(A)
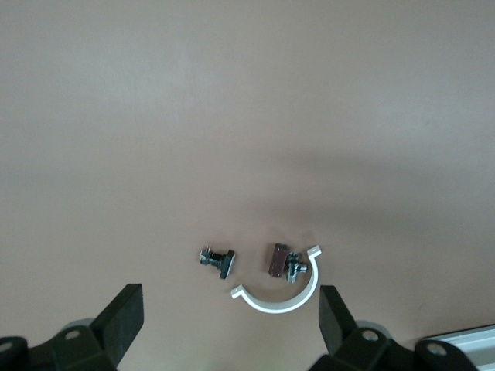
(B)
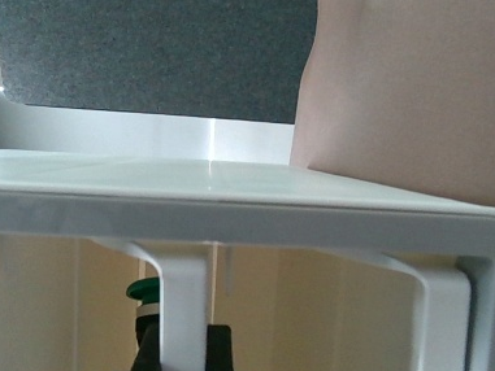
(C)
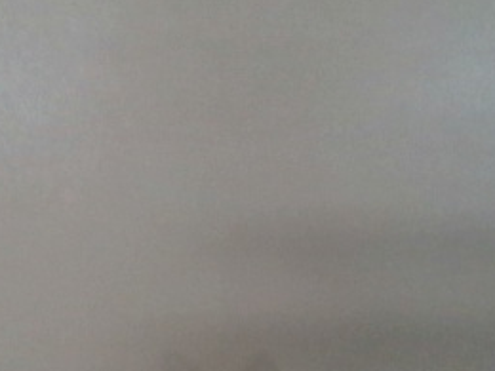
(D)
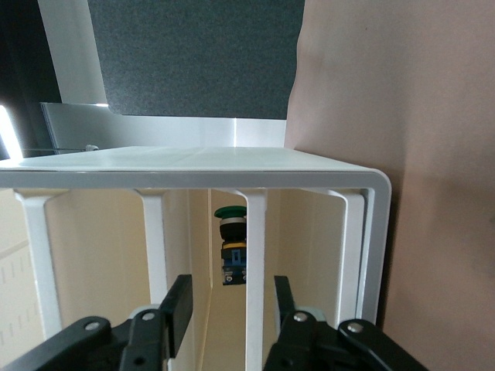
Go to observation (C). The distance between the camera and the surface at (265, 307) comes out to 583 mm.
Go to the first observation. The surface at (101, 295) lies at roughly 615 mm from the camera.
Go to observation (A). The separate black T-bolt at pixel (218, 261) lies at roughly 581 mm from the camera.
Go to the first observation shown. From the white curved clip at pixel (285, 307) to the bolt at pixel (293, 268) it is 89 mm.
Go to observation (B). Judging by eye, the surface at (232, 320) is 311 mm from the camera.
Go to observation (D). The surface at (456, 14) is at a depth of 148 mm.
